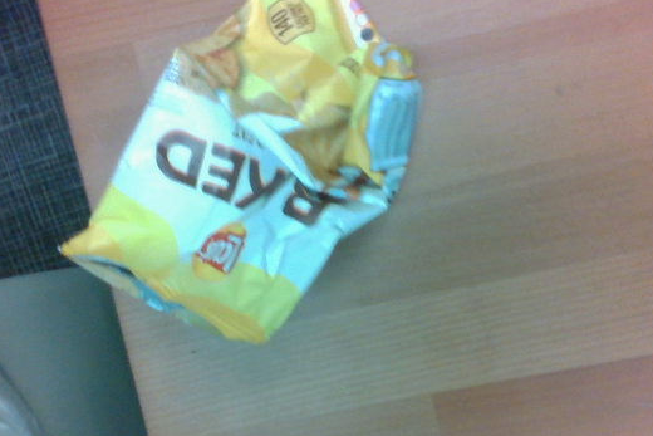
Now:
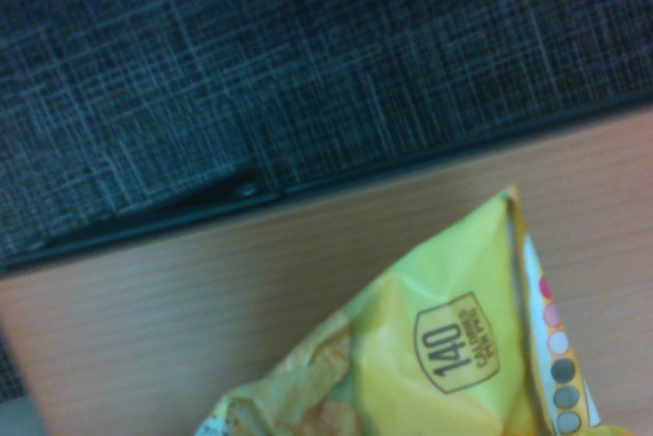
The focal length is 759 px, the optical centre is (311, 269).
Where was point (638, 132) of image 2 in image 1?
out of view
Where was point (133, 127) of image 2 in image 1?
hidden
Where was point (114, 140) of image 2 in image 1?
hidden
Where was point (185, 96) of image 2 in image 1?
hidden
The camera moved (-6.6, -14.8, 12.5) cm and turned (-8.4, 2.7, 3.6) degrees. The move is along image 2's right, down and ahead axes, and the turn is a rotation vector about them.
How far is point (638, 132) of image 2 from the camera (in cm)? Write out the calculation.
In image 1: out of view, so can't triangulate
Depth ≈ 17.4 cm
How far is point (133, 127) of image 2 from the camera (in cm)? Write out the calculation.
In image 1: hidden, so can't triangulate
Depth ≈ 61.9 cm
